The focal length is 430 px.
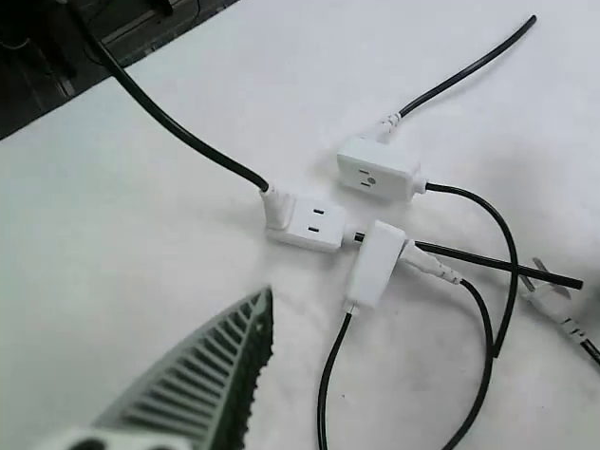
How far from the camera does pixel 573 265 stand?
0.256m

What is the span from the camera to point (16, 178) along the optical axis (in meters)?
0.282

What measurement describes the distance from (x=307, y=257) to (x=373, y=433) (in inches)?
4.15

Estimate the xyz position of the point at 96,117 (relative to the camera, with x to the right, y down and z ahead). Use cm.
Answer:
(-13.6, -7.2, 28.6)

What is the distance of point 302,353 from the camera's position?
255mm

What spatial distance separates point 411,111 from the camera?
0.277 metres

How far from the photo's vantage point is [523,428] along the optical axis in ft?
0.802

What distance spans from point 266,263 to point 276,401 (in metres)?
0.080

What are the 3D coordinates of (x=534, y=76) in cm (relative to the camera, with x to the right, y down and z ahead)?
(14.6, -9.2, 27.2)

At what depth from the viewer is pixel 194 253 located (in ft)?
0.868

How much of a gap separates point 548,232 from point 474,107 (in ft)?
0.284

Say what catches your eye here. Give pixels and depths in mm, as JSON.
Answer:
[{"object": "slotted socket", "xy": [312, 221], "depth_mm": 256}, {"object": "square socket", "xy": [374, 170], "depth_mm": 252}, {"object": "white angled plug", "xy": [374, 268], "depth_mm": 246}]

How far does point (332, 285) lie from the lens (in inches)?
10.23

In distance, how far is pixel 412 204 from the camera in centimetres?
27.1

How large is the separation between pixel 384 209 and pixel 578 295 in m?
0.120
